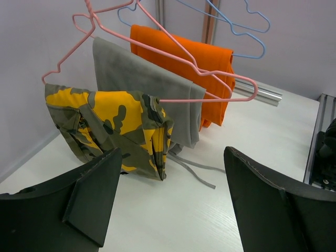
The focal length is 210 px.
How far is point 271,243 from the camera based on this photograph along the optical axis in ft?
0.255

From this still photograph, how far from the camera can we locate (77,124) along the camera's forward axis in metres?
0.399

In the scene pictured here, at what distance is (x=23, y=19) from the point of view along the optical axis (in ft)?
1.555

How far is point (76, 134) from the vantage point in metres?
0.425

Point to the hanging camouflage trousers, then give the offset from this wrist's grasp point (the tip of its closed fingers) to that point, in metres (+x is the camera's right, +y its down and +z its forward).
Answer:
(113, 126), offset (-0.108, -0.018, 0.233)

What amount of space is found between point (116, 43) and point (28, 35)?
0.321 m

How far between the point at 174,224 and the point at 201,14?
76.8 cm

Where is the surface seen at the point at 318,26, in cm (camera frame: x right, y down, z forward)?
(46.9, -31.7, 64.4)

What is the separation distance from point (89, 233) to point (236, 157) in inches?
3.41

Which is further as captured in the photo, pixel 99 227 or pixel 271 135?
pixel 271 135

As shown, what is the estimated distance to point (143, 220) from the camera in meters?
0.492

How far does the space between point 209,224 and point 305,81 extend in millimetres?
656

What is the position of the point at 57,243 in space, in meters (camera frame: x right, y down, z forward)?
(-0.040, 0.042, 0.072)

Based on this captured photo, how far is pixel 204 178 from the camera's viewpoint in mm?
563

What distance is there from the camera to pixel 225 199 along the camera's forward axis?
1.721 ft

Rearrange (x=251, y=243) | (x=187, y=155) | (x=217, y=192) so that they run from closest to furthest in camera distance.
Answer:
(x=251, y=243) → (x=217, y=192) → (x=187, y=155)

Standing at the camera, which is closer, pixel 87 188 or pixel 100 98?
pixel 87 188

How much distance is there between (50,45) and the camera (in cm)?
55.4
